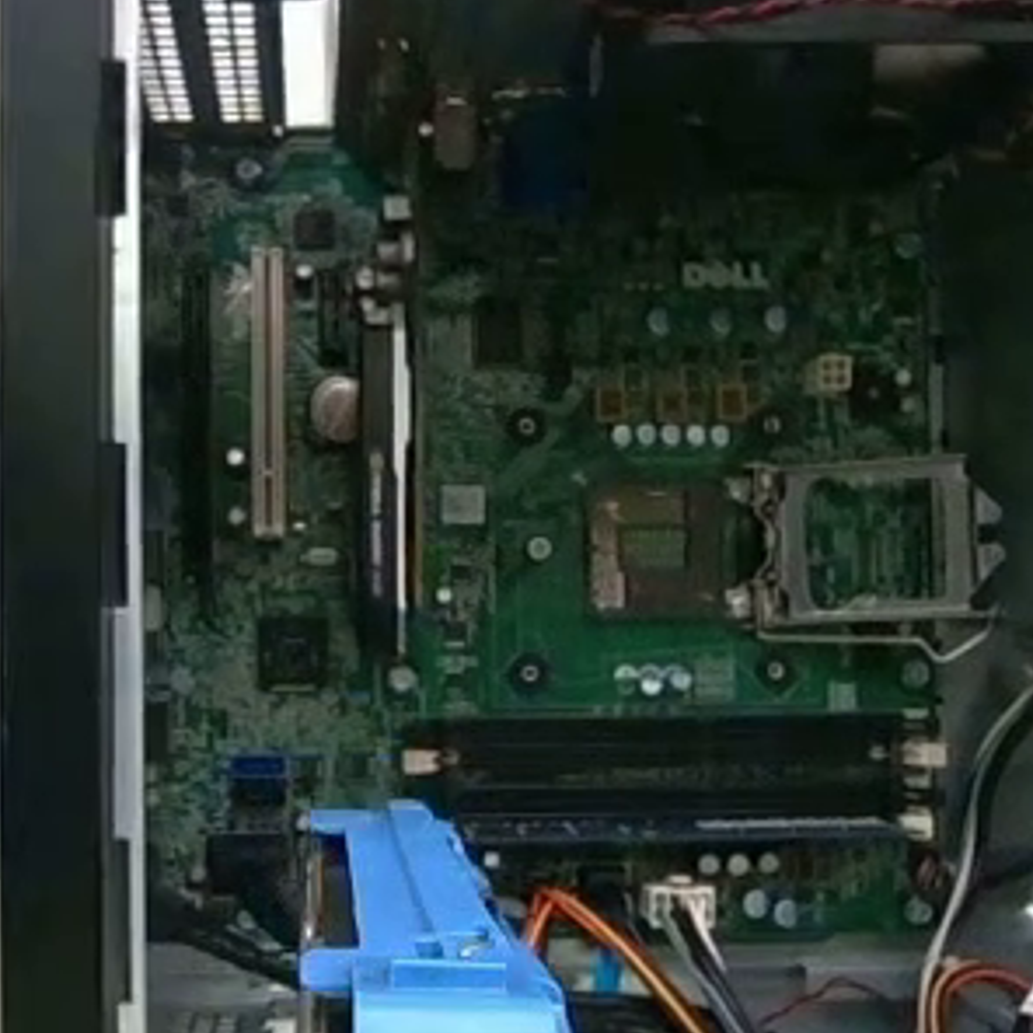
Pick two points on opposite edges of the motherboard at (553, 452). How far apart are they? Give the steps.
Real size ≈ 20.4 cm
Opposite edges: (516, 887), (574, 212)
Size in the image = √((574 − 516)² + (887 − 212)²) = 677 px
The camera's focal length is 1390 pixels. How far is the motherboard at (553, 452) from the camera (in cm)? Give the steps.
Distance from the camera = focal length × real size / size in the image = 1390 × 20.4 / 677 = 41.9 cm
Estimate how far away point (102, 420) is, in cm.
26.4
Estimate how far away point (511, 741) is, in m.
0.412
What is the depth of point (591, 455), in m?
0.420
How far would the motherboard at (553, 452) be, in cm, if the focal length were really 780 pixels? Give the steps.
Distance from the camera = focal length × real size / size in the image = 780 × 20.4 / 677 = 23.5 cm
